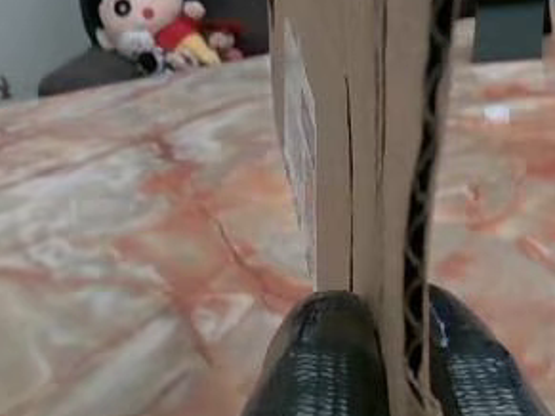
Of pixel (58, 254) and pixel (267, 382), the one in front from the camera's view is pixel (267, 382).
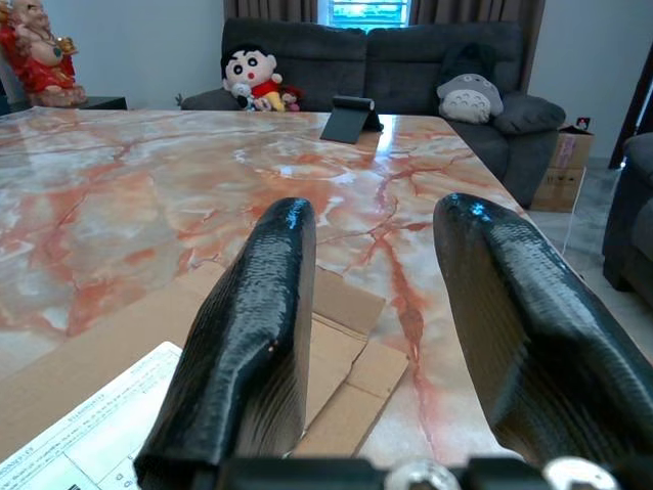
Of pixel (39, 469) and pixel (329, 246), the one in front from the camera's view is pixel (39, 469).
